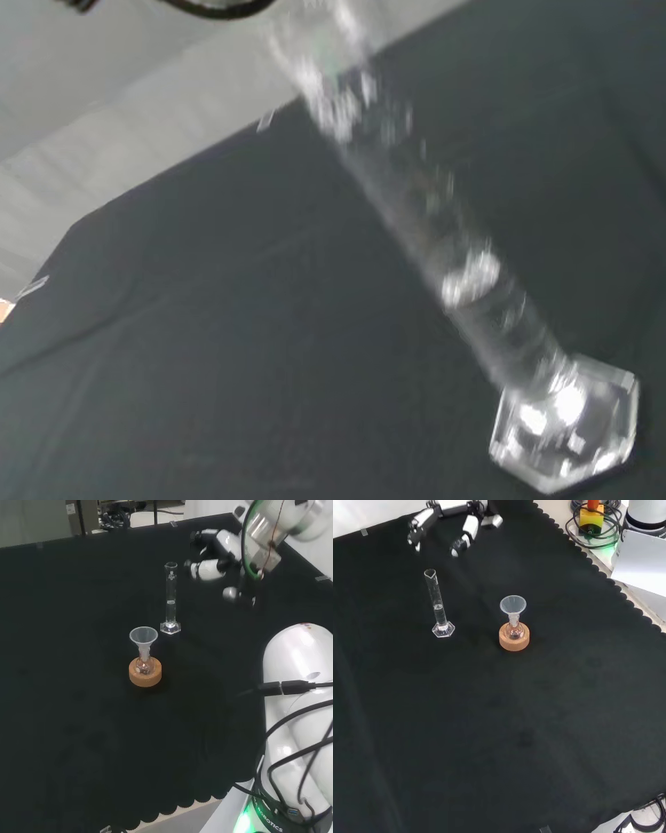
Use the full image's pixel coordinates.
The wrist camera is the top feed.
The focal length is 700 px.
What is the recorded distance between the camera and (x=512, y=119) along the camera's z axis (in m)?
0.506

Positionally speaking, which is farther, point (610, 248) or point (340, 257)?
point (340, 257)

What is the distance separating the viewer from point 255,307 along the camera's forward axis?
19.93 inches

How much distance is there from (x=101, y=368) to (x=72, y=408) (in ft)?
0.133

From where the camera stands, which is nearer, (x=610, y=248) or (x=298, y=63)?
(x=298, y=63)

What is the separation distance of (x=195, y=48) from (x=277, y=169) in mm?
1225

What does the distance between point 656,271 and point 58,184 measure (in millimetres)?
1957

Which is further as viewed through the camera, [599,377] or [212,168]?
[212,168]

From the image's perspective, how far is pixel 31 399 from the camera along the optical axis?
0.606 meters

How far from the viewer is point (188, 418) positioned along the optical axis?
44.4 centimetres

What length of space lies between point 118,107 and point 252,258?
57.23 inches

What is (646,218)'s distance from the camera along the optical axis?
353mm

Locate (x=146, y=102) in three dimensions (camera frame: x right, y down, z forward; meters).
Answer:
(-0.501, -0.396, 1.881)

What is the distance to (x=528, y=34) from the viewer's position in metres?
0.608

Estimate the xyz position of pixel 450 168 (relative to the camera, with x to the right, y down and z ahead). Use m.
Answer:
(0.084, -0.058, 0.503)

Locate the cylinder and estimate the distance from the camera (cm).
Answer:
(441, 248), 22.9 cm

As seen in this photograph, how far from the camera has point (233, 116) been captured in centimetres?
194.2

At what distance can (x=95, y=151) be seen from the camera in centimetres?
196.2
